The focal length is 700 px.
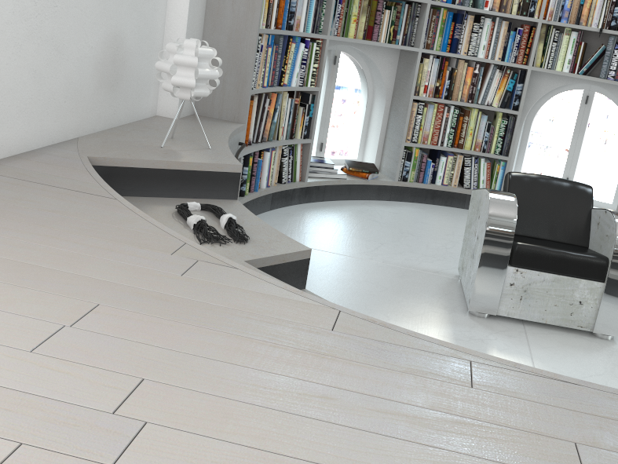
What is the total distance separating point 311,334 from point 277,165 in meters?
3.40

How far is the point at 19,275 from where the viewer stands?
5.86 feet

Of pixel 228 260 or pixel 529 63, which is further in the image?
pixel 529 63

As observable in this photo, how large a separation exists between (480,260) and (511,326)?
0.40 meters

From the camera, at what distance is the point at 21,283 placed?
1746mm

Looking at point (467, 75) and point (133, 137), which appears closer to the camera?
point (133, 137)

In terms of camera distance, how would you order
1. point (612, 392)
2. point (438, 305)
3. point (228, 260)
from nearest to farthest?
point (612, 392) < point (228, 260) < point (438, 305)

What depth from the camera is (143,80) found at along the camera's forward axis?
3863 millimetres

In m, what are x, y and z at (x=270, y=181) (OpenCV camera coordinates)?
(-0.27, -0.36, 4.99)

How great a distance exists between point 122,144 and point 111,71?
0.45m

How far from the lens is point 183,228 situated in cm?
283

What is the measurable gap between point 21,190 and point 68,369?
3.97 feet

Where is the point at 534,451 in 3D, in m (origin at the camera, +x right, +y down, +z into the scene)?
(0.44, 0.43, 1.36)

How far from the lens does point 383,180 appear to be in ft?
18.8

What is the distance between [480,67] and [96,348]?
4.81m

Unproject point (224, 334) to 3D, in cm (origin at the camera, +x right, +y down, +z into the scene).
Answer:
(-20, 24, 164)

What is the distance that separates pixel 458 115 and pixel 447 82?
11.5 inches

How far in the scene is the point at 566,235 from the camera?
396 cm

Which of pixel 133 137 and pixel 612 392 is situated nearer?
pixel 612 392

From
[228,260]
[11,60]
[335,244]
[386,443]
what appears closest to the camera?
[386,443]

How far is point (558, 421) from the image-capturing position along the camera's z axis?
4.86ft

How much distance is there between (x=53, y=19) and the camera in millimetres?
2888

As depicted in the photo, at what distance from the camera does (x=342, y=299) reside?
371 cm
